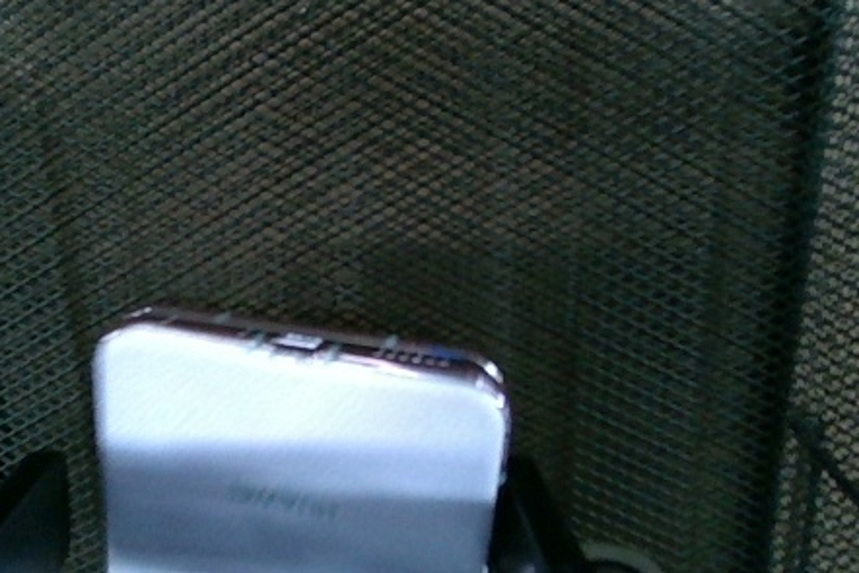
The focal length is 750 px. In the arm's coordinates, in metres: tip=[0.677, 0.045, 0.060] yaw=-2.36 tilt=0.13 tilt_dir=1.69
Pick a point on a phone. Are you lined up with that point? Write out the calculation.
Phone: at (294, 502)
Going straight down, the gripper lands at: (287, 476)
Error right in the image ~ 0.006 m
Error up in the image ~ 0.014 m (measured parallel to the ground, though from here the point appears below the landing spot)
Image right, in the arm's axes = (cos(yaw), sin(yaw)) = (cos(-2.36), sin(-2.36)) = (-0.710, -0.704)
Image up, in the arm's axes = (-sin(yaw), cos(yaw)) = (0.704, -0.710)
Move = error right * image right + error up * image up = 0.006 * (-0.710, -0.704) + 0.014 * (0.704, -0.710) = (0.006, -0.014) m
Goal = tip + move = (0.677, 0.045) + (0.006, -0.014) = (0.683, 0.031) m
Length of the move = sqrt(0.006**2 + (-0.014)**2) = 0.015 m
Lined up (within 0.02 m)? 0.015 < 0.02, so yes
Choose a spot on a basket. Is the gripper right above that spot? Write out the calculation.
Basket: at (352, 84)
Going straight down, the gripper lands at: (287, 476)
Error right in the image ~ 0.013 m
Error up in the image ~ 0.081 m
Image right, in the arm's axes = (cos(yaw), sin(yaw)) = (cos(-2.36), sin(-2.36)) = (-0.710, -0.704)
Image up, in the arm's axes = (-sin(yaw), cos(yaw)) = (0.704, -0.710)
Move = error right * image right + error up * image up = 0.013 * (-0.710, -0.704) + 0.081 * (0.704, -0.710) = (0.048, -0.067) m
Goal = tip + move = (0.677, 0.045) + (0.048, -0.067) = (0.725, -0.022) m
Length of the move = sqrt(0.048**2 + (-0.067)**2) = 0.082 m
Lined up (within 0.02 m)? 0.082 >= 0.02, so no
